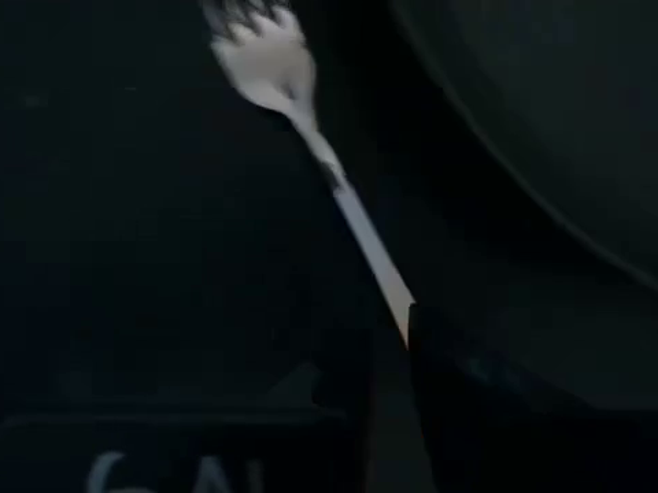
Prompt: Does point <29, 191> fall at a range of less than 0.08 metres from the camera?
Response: no

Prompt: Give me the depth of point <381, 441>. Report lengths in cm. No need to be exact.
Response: From where the picture was taken, point <381, 441> is about 13 centimetres away.

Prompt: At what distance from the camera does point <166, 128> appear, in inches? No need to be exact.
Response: From where the picture was taken, point <166, 128> is about 4 inches away.

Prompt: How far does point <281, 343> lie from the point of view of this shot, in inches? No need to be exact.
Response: Point <281, 343> is at a depth of 5 inches.

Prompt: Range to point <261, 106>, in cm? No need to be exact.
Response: The distance from the camera to point <261, 106> is 11 centimetres.

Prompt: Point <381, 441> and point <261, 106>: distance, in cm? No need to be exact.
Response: A string stretched from point <381, 441> to point <261, 106> would measure 10 centimetres.

